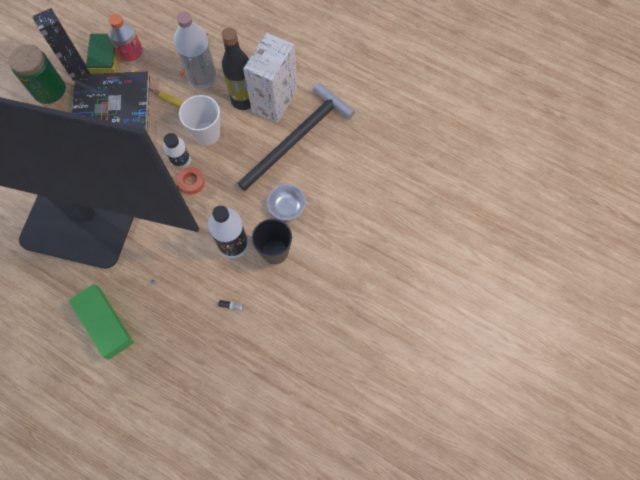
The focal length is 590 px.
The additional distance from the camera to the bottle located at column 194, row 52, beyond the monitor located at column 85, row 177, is 0.29 m.
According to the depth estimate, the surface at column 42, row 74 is 1.29 m from the camera.
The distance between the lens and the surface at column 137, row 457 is 1.12 m.
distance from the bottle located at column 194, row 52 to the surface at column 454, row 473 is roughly 1.00 m
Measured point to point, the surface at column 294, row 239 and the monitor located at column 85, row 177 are 0.45 m apart.
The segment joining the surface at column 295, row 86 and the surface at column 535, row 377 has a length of 0.81 m.
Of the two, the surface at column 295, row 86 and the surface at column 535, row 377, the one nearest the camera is the surface at column 535, row 377.
